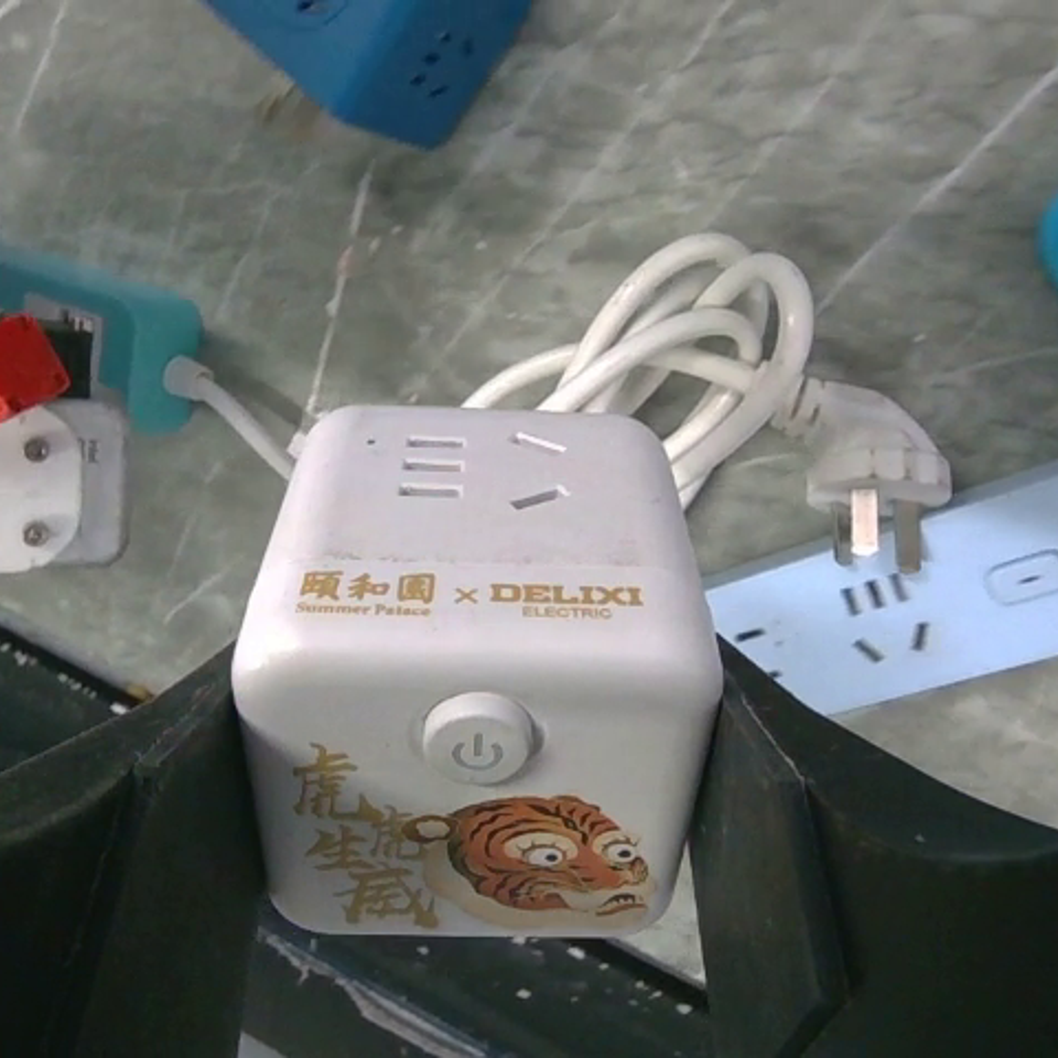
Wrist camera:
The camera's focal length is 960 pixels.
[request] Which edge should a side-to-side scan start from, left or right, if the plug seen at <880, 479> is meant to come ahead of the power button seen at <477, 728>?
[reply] right
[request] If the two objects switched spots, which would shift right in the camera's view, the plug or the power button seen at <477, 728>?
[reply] the power button
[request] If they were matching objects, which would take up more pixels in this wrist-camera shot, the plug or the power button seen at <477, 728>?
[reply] the power button
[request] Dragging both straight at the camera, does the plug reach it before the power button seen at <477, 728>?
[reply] no
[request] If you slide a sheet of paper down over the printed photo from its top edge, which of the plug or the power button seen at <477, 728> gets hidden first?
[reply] the plug
